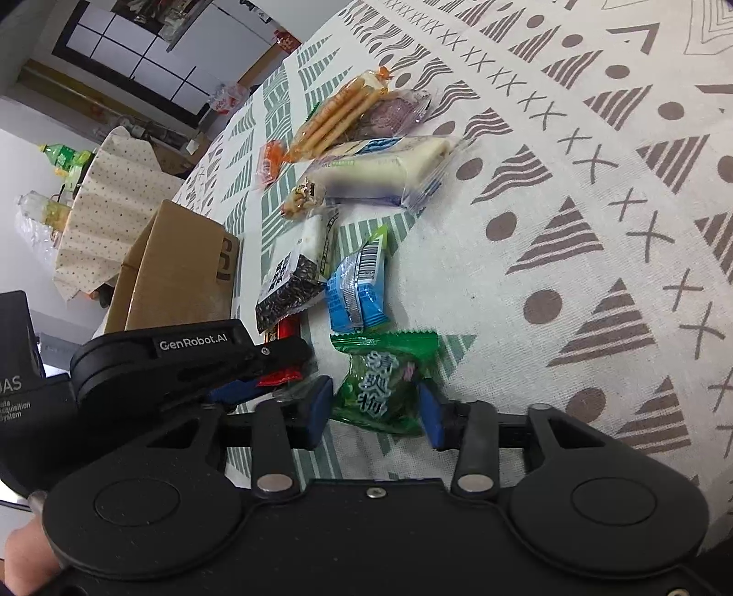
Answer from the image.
the blue packet at column 355, row 294 distance to camera	0.17m
the surface at column 186, row 281 distance to camera	0.26m
the surface at column 609, row 98 distance to camera	0.13m
the green candy packet at column 382, row 385 distance to camera	0.13m
the surface at column 478, row 435 distance to camera	0.08m
the surface at column 573, row 402 distance to camera	0.12m
camera depth of the surface at column 357, row 173	0.20m
estimated depth of the surface at column 513, row 79	0.18m
